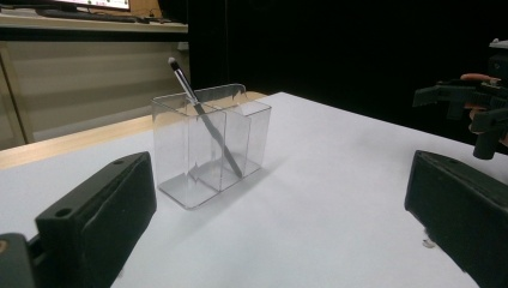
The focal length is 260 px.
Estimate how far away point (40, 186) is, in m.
0.26
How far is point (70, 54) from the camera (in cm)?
126.8
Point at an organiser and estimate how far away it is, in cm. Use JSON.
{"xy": [206, 144], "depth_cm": 24.2}
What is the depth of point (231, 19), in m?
1.51
